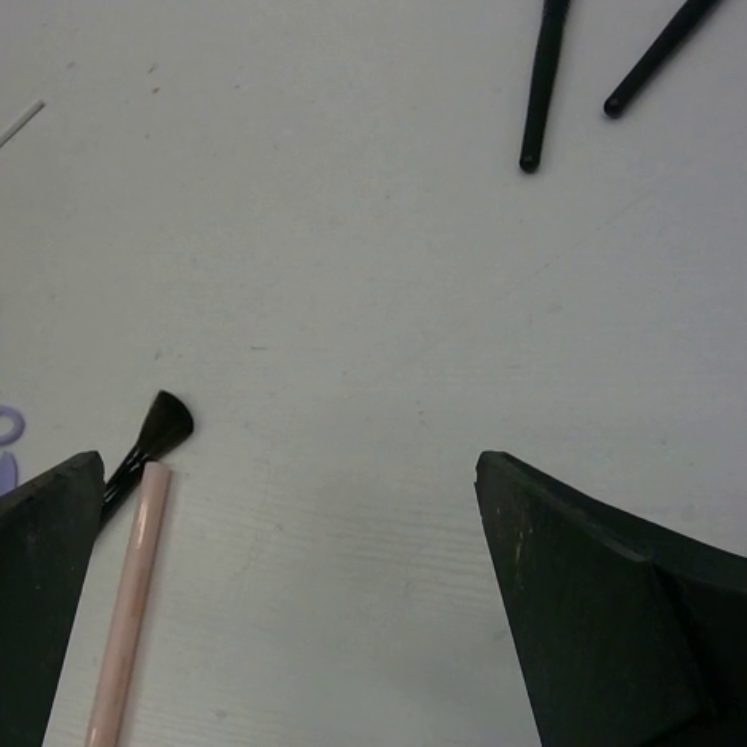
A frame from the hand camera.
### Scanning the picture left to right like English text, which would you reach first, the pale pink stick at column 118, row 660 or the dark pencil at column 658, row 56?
the pale pink stick

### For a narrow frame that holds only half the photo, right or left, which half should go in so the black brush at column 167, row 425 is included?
left

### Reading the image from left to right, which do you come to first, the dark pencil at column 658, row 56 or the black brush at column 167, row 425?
the black brush

